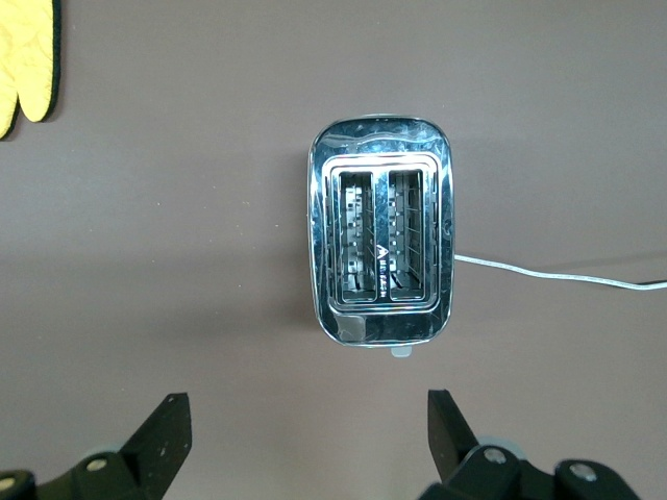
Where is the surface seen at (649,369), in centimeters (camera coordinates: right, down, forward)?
(49.0, 18.4, 62.4)

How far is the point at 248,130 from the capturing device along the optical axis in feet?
1.933

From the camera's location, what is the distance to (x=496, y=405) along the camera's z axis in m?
0.636

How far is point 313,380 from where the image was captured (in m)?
0.636

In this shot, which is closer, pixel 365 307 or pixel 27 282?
pixel 365 307

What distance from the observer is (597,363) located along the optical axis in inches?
24.56

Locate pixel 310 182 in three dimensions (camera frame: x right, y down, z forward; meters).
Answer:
(-0.027, -0.072, 0.420)

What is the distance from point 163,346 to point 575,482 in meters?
0.641

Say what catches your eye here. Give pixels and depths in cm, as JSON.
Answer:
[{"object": "toaster", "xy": [381, 234], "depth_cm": 42.8}]

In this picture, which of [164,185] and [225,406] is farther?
[225,406]

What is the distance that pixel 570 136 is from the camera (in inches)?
22.88

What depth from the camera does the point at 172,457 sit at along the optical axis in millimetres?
135

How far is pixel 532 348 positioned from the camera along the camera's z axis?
2.043 ft

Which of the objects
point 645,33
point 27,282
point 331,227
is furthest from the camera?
point 27,282

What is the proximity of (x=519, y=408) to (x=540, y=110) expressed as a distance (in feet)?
1.500

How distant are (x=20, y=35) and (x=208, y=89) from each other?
0.277m

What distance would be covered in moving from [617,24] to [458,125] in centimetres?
25.7

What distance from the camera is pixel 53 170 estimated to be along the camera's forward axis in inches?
23.69
